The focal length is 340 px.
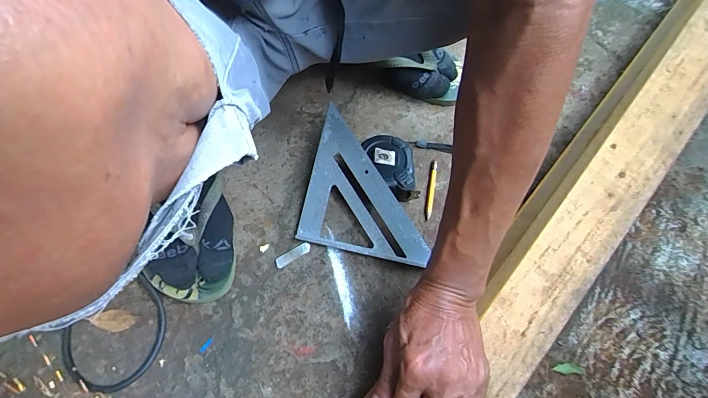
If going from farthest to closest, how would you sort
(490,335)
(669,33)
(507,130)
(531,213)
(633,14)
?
(633,14) → (669,33) → (531,213) → (490,335) → (507,130)

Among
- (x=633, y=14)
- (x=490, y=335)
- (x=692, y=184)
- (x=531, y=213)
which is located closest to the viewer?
(x=490, y=335)

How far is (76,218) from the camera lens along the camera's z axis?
81 mm

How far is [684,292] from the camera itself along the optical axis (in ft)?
1.373

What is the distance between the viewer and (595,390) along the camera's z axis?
0.370 meters

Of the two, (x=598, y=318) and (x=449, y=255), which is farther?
(x=598, y=318)

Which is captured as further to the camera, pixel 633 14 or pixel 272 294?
pixel 633 14

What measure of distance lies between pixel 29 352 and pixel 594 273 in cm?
62.0

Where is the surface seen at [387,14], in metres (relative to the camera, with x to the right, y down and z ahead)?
(0.030, -0.163, 0.302)

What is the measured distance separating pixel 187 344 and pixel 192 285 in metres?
0.063

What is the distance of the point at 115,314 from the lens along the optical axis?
0.380 m

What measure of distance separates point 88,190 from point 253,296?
0.342 meters

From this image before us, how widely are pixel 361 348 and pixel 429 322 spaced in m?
0.112

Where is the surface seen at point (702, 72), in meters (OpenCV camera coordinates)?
(0.557, -0.203, 0.547)

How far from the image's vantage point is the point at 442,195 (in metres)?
0.461

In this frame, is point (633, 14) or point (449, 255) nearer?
point (449, 255)

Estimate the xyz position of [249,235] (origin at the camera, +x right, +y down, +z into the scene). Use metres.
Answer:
(-0.131, 0.046, 0.429)

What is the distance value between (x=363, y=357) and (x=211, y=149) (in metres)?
0.303

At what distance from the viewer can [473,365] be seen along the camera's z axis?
0.286 m

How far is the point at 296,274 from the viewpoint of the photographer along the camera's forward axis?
1.345 ft

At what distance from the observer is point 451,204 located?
0.931 feet

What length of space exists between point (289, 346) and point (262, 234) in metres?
0.137

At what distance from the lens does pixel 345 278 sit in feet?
1.348
